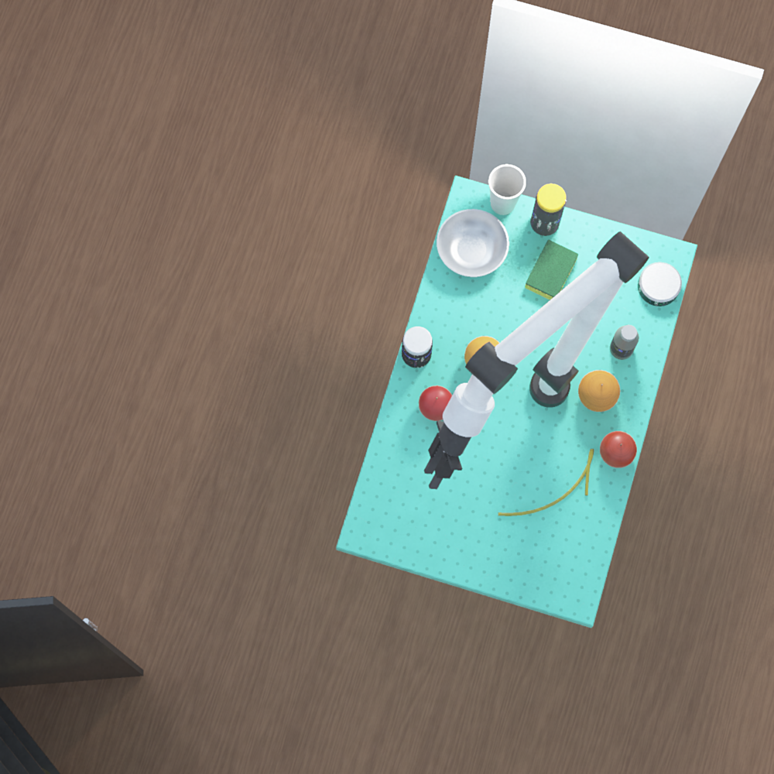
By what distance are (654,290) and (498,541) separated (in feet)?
1.950

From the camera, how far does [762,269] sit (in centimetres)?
414.8

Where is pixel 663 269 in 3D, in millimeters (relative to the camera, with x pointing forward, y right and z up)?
(3344, 554, 235)

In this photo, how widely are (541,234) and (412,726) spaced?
3.959 feet

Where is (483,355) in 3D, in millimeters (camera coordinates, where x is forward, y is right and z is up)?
(2770, 160, 52)

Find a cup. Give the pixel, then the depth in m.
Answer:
(505, 188), 3.405 m

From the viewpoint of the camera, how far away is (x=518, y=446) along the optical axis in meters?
3.279

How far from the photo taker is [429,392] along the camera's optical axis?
127.79 inches

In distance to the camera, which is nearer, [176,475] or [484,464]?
[484,464]

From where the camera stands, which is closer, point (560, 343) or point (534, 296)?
point (560, 343)

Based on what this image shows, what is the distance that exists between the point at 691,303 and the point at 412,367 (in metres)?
1.083

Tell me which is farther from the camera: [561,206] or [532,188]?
[532,188]

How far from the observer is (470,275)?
3.331m

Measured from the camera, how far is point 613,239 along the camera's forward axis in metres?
2.772

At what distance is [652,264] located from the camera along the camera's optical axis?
3348 millimetres

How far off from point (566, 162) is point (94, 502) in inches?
53.85

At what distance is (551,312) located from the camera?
2773 millimetres

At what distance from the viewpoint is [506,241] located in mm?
3354
